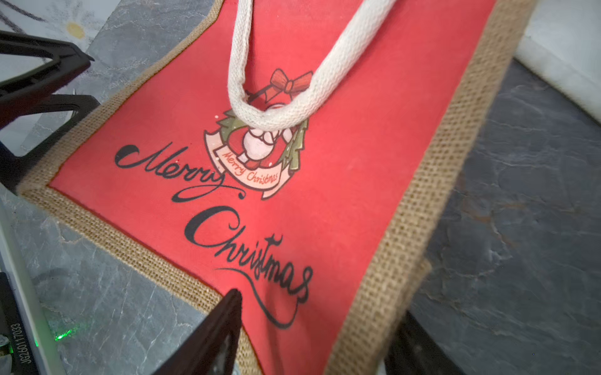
Distance the end effector must still advance to draw level with the bag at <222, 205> (cm)? No need to be exact.
Around 6 cm

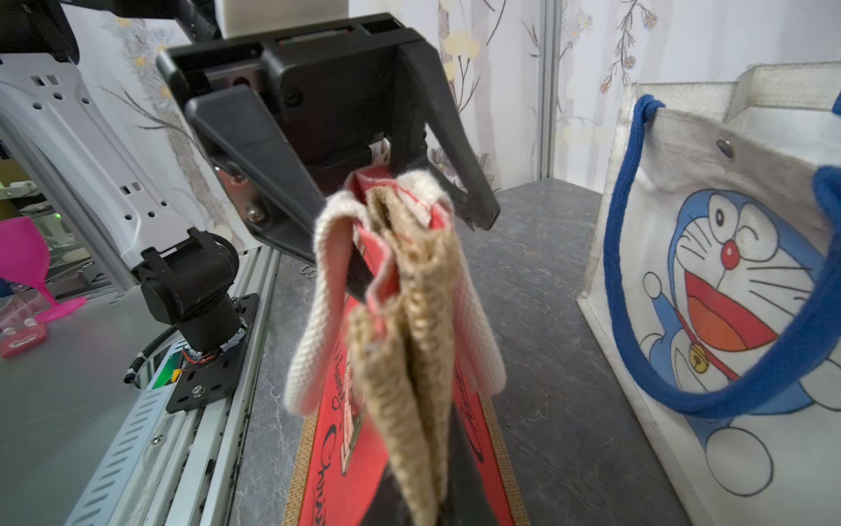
Distance the end effector must still advance to draw level with the canvas bag at <716, 247> (cm)? No need to be exact.
Around 11 cm

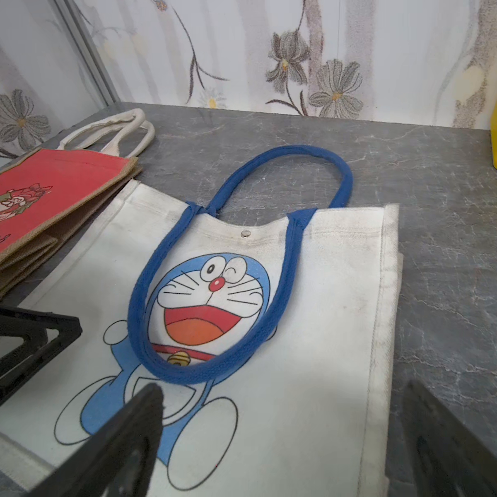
Distance the end effector must still advance to draw level with the white cartoon-print canvas bag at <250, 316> (cm)? No need to be exact.
Around 13 cm

